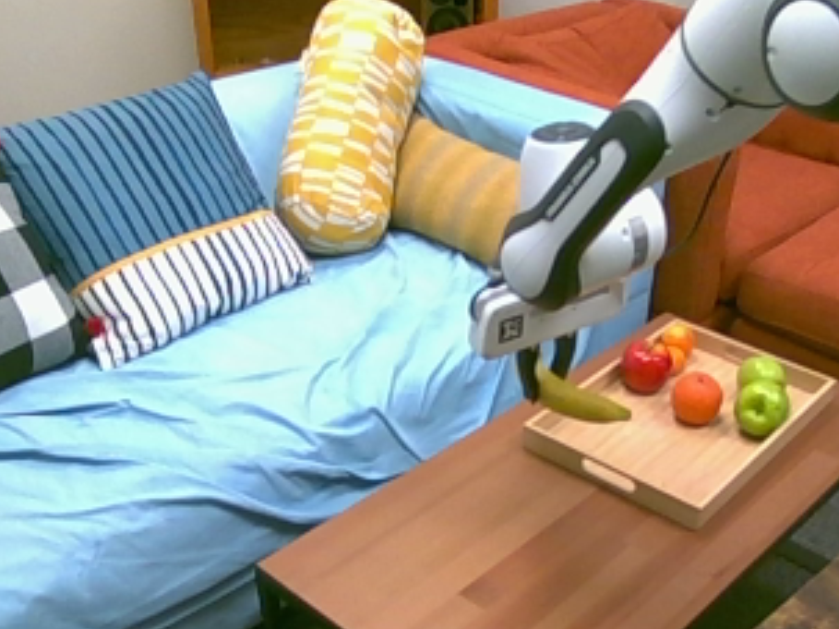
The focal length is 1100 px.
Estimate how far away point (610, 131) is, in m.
0.941
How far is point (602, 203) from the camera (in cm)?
97.3
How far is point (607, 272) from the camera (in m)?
1.076
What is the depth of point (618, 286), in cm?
128.0
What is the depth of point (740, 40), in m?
0.846
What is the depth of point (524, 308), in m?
1.227
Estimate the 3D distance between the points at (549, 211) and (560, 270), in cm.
5.5
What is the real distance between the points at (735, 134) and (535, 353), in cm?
42.3
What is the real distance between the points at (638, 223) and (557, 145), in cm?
11.4
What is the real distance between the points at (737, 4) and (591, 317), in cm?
49.7
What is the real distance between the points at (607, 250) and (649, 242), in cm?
5.9
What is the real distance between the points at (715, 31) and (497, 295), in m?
0.422
